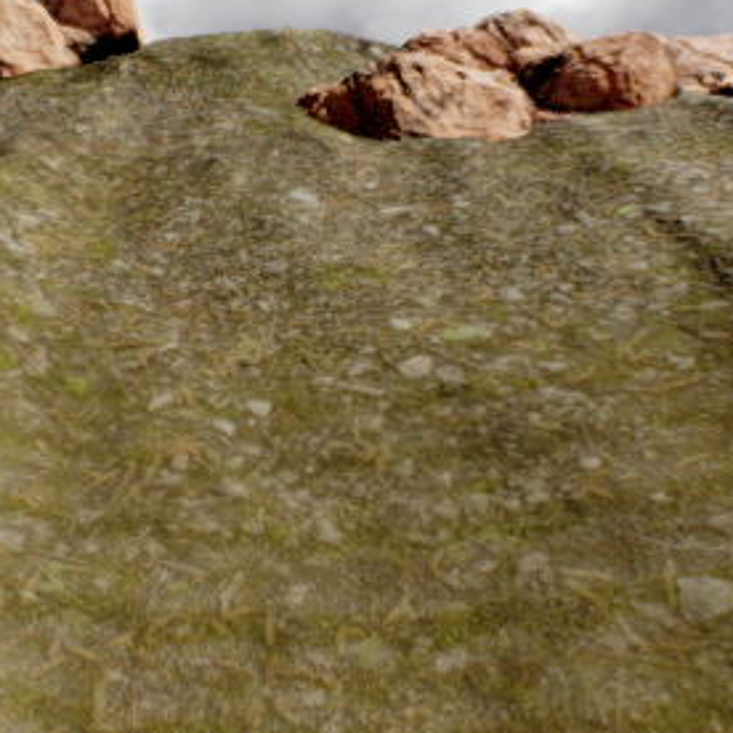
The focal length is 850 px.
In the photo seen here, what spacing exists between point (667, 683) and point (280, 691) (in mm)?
7615

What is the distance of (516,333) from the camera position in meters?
31.4

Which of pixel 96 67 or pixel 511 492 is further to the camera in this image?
pixel 96 67

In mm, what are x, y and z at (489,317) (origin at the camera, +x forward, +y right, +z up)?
(32619, 4519, 2045)

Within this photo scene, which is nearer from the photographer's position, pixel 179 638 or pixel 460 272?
pixel 179 638

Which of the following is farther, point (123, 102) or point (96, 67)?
point (96, 67)

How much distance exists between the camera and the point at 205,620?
20606 millimetres

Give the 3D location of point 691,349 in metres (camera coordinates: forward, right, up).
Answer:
(28.26, 10.23, 0.75)

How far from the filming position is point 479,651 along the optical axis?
62.8 ft

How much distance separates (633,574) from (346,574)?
663 cm

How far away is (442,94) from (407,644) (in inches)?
1805

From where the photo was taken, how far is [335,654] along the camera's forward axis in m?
19.5

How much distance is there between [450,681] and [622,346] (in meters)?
14.5

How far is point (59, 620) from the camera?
20.2 meters

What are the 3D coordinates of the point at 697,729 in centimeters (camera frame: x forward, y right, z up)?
(1663, 576, -629)

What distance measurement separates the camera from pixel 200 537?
916 inches

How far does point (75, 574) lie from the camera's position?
2161 cm

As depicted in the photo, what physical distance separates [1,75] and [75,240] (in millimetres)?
36774

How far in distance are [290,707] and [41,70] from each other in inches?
2571

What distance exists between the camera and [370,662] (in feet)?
63.1

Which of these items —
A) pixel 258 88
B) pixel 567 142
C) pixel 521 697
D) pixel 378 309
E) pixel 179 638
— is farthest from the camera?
pixel 258 88

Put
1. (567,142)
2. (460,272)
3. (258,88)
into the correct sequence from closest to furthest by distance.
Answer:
(460,272)
(567,142)
(258,88)

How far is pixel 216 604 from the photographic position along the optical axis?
69.2 ft
